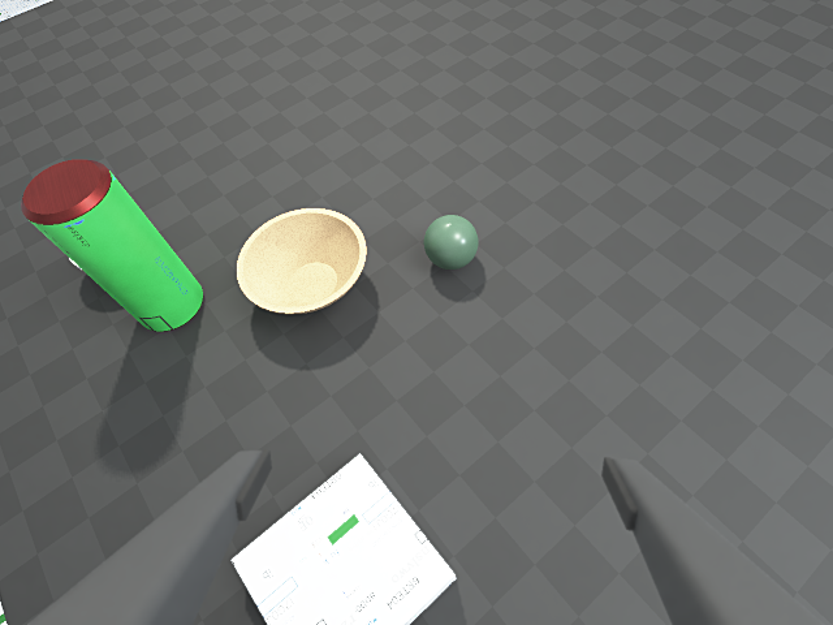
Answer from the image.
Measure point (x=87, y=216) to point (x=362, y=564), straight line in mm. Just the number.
255

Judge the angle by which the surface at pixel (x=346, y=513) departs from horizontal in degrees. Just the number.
0

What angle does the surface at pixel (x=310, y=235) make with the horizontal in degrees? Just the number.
52

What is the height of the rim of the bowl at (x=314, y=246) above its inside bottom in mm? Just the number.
33

